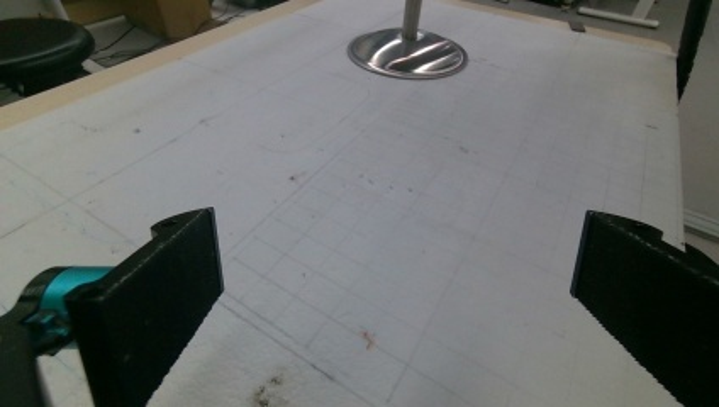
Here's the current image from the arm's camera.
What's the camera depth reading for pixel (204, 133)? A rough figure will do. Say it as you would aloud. thirty-two centimetres
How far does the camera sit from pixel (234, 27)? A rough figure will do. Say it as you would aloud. fifty centimetres
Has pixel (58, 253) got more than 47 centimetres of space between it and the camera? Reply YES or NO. NO
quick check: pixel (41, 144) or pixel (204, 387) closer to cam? pixel (204, 387)
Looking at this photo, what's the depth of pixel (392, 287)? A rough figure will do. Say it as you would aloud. twenty-two centimetres
